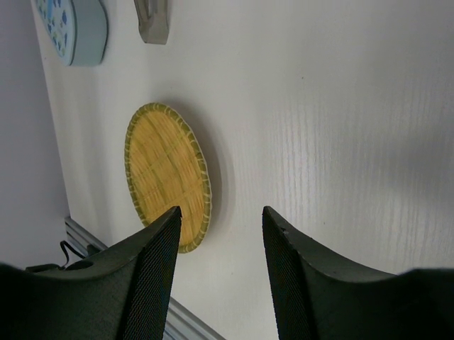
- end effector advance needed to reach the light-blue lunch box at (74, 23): 30.2 cm.
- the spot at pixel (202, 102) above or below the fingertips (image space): Above.
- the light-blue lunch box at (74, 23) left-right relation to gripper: Left.
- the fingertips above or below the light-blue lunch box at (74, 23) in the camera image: Below.
